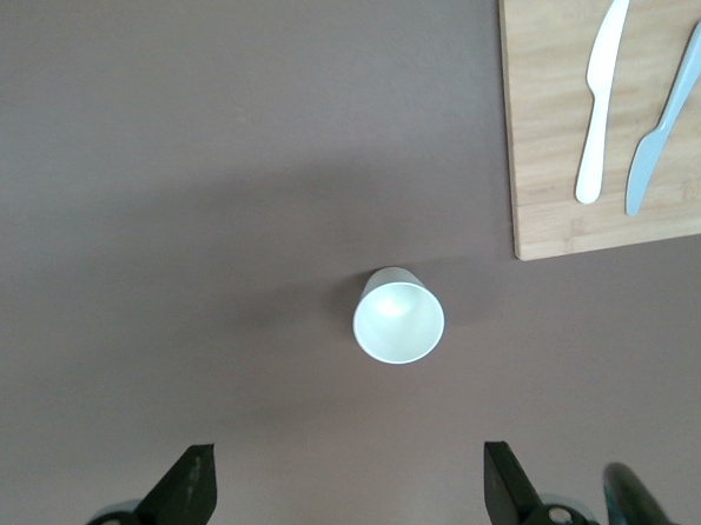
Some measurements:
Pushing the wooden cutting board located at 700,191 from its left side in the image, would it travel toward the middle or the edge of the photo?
The edge.
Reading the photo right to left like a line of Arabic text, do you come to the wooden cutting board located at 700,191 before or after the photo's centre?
Before.
